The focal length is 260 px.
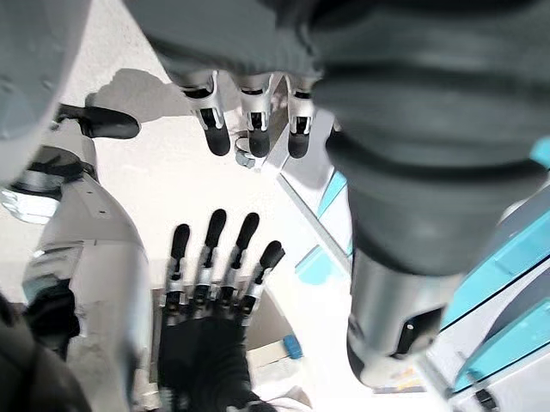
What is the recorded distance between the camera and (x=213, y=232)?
0.603 feet

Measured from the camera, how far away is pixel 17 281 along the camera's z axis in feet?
2.830

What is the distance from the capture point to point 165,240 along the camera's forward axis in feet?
3.459

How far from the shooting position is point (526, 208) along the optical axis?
34.8 cm

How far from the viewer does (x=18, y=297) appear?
0.900 meters

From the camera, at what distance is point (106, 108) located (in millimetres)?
669

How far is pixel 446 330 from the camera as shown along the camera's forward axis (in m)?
0.410

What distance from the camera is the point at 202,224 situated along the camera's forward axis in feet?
3.570
